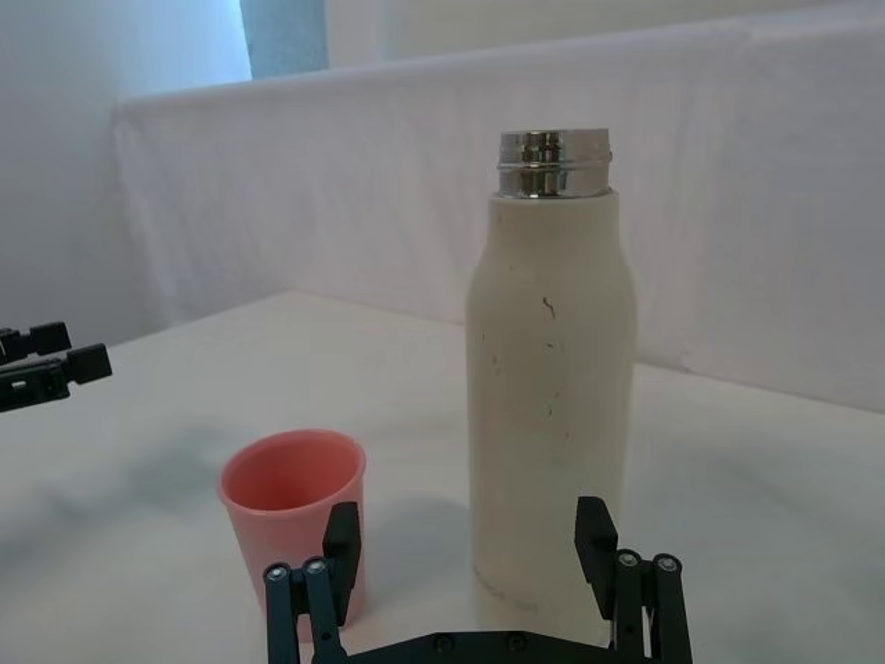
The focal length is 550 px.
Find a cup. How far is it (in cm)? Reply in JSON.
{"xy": [281, 484], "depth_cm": 28.1}
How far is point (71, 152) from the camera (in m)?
0.917
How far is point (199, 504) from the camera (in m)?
0.363
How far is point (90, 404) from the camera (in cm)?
52.1
